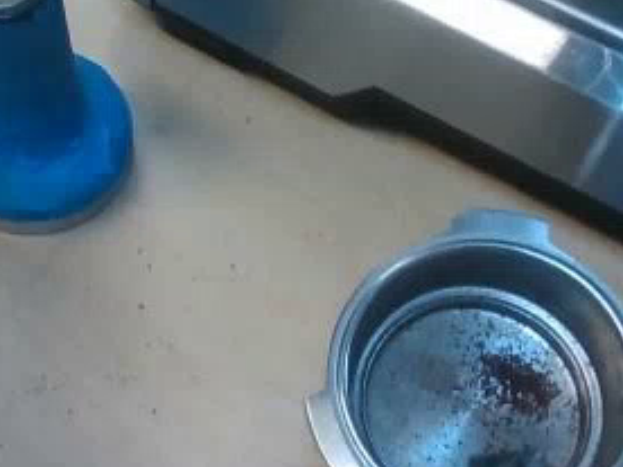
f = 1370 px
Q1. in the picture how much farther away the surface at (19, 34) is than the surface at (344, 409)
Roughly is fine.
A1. 39 mm

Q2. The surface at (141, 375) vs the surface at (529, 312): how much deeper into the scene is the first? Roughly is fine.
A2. 44 mm

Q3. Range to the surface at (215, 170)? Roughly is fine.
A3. 356 mm

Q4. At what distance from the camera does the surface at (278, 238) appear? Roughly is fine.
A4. 348 mm

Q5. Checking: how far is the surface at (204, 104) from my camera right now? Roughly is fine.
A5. 366 mm

